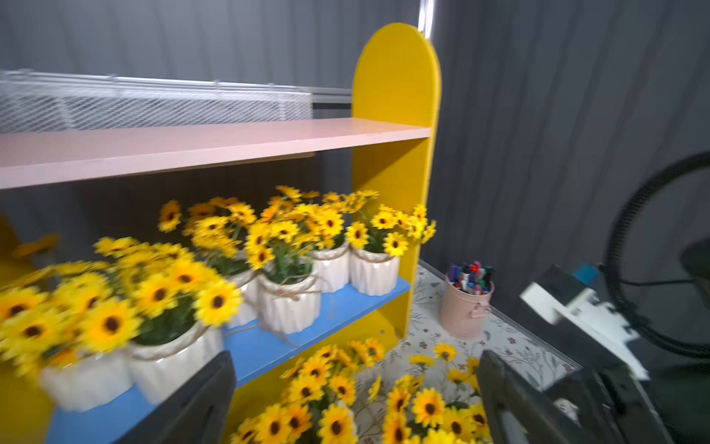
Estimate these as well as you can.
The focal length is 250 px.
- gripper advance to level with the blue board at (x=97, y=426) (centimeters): 8.2
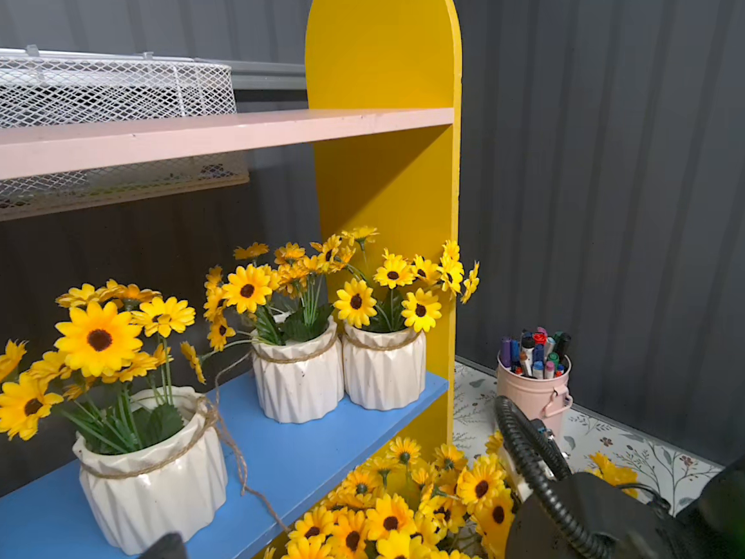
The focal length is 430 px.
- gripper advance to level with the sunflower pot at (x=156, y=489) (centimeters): 14.7
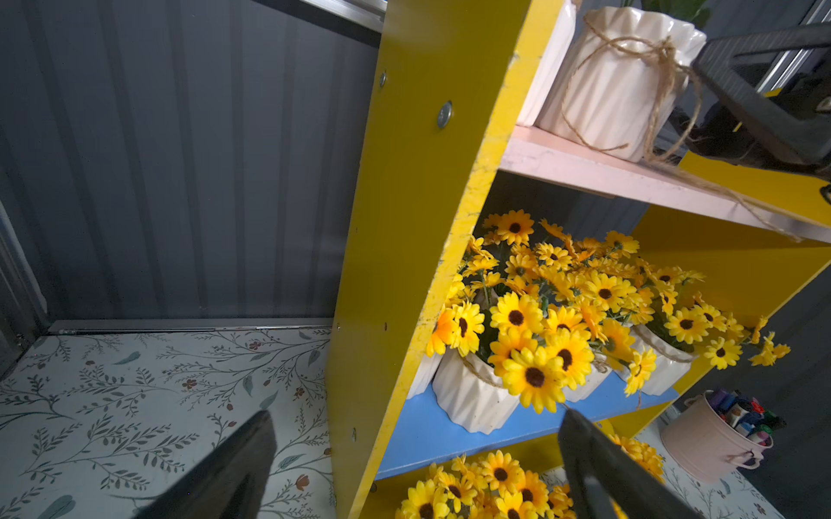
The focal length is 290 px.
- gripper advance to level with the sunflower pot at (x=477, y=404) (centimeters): 12.9
